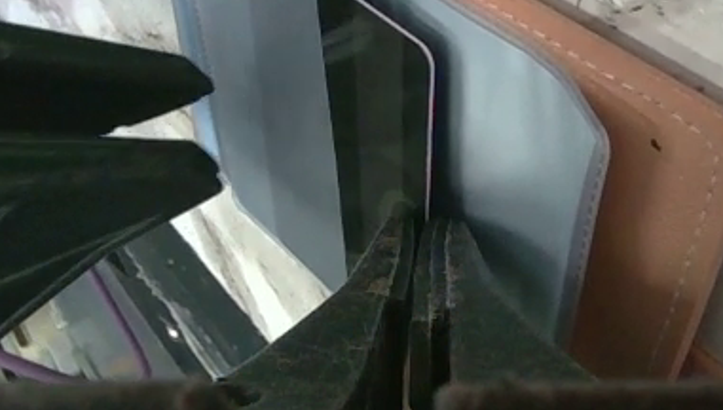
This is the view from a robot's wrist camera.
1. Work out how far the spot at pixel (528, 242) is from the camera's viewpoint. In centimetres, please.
The depth is 13.0 centimetres.
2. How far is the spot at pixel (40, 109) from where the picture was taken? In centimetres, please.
It's about 18.2 centimetres away.
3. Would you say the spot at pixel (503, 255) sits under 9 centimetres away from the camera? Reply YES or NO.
NO
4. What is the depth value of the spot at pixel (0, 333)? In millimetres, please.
About 183 millimetres from the camera.
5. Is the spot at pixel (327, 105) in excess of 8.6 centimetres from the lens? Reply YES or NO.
YES
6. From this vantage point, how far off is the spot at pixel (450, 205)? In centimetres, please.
About 14.6 centimetres.
